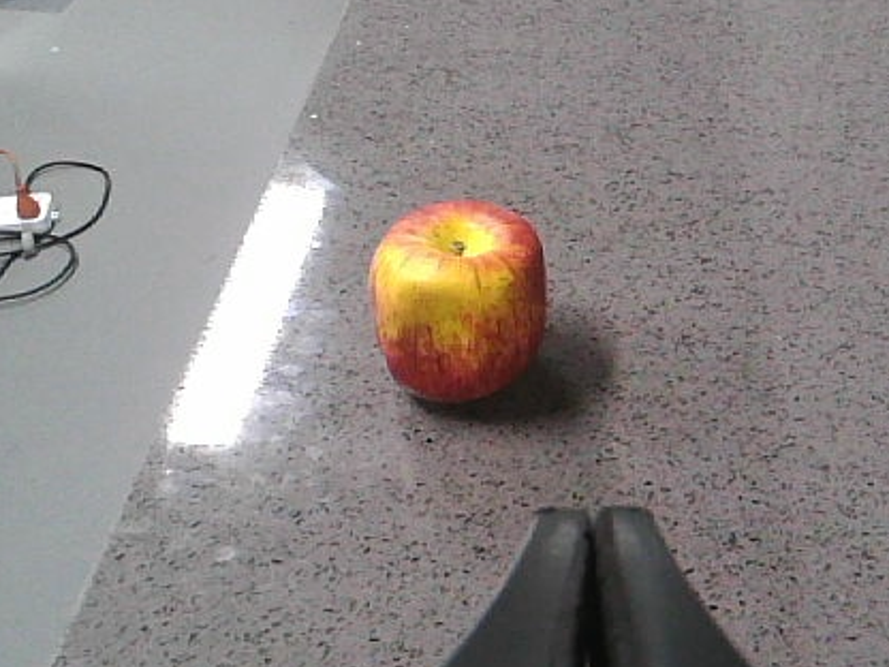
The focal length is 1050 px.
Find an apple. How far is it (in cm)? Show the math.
Location: (456, 274)
Edge pixels: (447, 201), (475, 398)
Span in the image = √((475 - 447)² + (398 - 201)²) = 199 px
Physical span ≈ 7.7 cm
Distance = focal length × physical span / span in the image = 1050 × 7.7 / 199 = 40.6 cm
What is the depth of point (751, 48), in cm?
64.7
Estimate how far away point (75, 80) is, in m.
2.21
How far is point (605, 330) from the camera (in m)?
0.45
